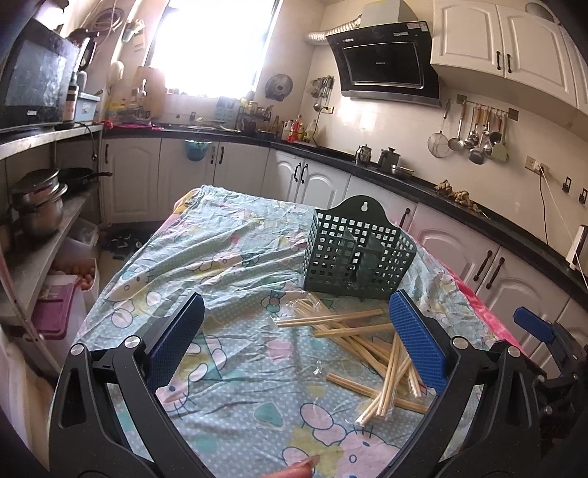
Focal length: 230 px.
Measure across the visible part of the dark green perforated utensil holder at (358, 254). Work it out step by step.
True size ≈ 17.4 cm
Edges: (353, 295), (369, 197)
Size in pixels = √((369 − 353)² + (295 − 197)²) = 99 px
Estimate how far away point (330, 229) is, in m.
0.40
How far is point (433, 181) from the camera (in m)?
1.22
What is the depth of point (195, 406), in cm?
15.3
